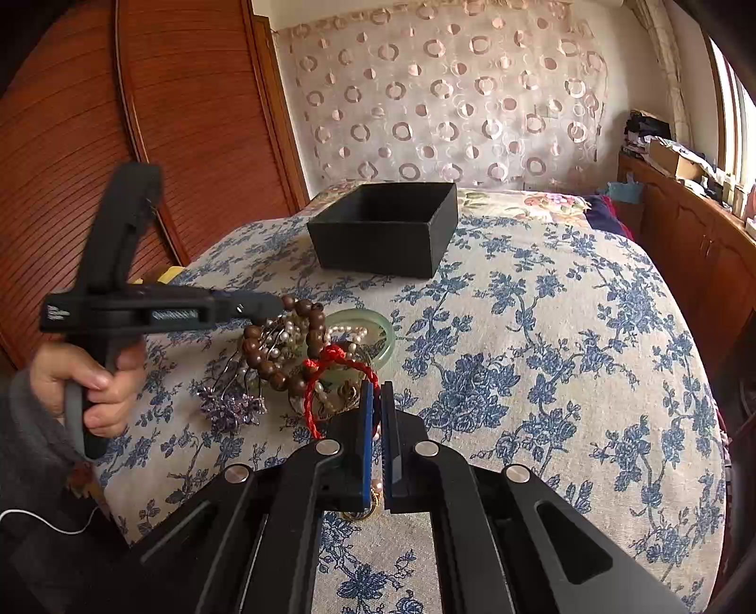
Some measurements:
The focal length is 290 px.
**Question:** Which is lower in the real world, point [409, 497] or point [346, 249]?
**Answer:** Point [346, 249]

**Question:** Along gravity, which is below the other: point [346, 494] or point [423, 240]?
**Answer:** Point [423, 240]

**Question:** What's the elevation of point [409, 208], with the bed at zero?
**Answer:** 2.6 cm

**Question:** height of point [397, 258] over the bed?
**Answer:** 2.2 cm

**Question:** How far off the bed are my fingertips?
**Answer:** 4.3 cm

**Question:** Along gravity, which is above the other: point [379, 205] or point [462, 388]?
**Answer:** Point [379, 205]

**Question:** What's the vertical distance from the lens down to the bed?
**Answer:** 15.5 cm

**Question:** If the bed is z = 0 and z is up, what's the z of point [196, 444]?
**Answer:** 0.0 cm

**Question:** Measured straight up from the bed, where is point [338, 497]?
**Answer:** 7.9 cm

